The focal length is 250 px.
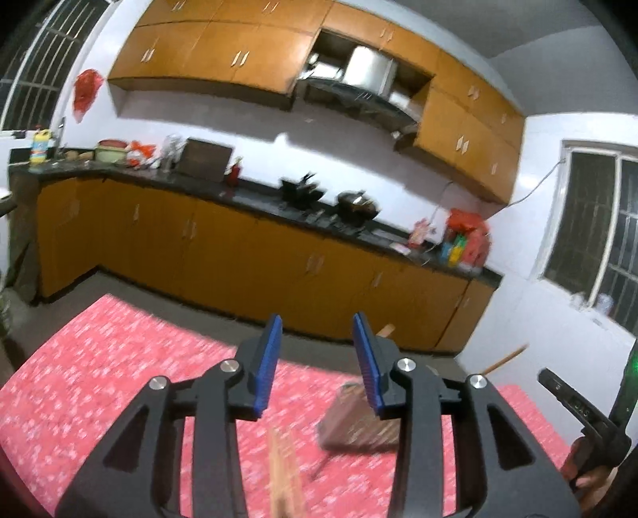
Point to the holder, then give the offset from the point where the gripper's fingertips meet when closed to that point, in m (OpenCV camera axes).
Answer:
[351, 426], offset (0.043, 0.180, 0.129)

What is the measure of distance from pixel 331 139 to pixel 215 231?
1133 millimetres

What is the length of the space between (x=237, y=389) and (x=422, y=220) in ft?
7.00

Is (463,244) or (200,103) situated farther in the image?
(463,244)

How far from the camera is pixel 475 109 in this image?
1.40 metres

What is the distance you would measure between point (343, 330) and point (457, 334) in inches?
40.59

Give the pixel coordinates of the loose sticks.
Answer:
[283,474]

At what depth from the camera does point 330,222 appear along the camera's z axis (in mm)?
1519

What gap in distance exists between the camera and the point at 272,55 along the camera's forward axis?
1176mm

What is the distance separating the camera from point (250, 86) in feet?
4.11

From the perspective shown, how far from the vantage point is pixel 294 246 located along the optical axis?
1.39 metres

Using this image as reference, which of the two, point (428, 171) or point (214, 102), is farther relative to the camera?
point (428, 171)

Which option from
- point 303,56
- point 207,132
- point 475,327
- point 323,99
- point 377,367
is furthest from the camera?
point 475,327

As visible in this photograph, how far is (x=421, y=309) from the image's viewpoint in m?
1.63

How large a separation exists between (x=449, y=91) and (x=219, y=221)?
1899 mm

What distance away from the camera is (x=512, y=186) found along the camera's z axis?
1.64 metres

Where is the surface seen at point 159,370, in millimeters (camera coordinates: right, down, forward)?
(-252, 176, 301)

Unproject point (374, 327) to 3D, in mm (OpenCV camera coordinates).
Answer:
(391, 472, 1634)

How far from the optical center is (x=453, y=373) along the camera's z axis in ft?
5.43

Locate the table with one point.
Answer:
(99,378)
